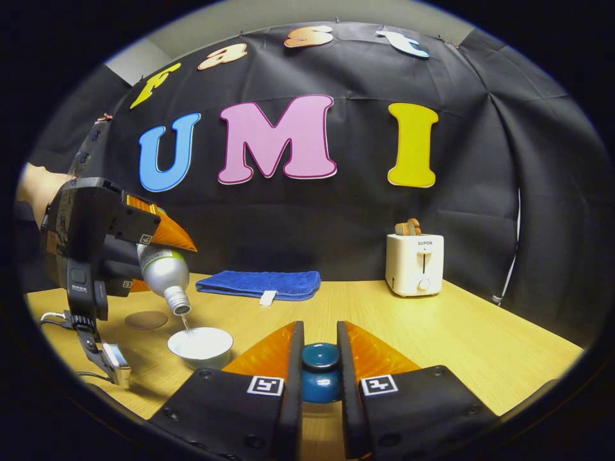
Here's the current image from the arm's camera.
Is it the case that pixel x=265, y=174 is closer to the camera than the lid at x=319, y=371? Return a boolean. false
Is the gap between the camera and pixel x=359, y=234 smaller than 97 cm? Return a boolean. true
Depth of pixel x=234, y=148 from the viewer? It's about 0.584 m away.
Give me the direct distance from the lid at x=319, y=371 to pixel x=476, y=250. Estimated: 0.675 m.
